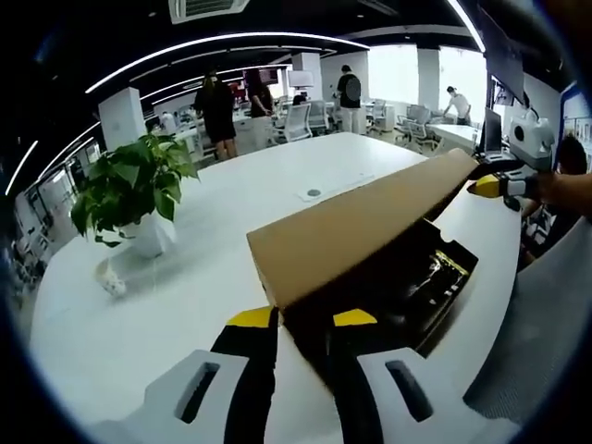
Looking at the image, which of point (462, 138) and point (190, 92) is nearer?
point (462, 138)

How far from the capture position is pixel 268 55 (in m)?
4.797

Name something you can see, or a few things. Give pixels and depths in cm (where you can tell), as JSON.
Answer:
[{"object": "white tabletop", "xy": [185, 296], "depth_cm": 31.8}, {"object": "brown cardboard lid", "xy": [356, 227]}, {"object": "black shoe box", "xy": [407, 287], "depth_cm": 23.3}]

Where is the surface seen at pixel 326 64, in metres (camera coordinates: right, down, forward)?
(0.826, -5.579, 5.347)

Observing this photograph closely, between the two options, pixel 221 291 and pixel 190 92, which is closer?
pixel 221 291

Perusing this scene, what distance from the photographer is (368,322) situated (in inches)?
3.15

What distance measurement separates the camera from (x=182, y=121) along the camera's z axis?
4408mm

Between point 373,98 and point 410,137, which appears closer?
point 410,137

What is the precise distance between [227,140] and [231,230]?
8.311 feet

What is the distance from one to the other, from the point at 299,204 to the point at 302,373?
16.40 inches

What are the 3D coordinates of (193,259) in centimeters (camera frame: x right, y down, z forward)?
(-25.5, 9.2, 39.9)

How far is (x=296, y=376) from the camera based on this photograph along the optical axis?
206 millimetres

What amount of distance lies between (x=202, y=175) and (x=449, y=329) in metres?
1.024

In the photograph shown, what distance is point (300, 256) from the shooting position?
0.095m

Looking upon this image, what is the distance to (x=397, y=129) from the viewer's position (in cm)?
361.8

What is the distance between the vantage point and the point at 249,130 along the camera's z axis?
2.720 m

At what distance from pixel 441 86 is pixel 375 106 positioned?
6.524 feet

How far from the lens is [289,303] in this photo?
0.262 feet
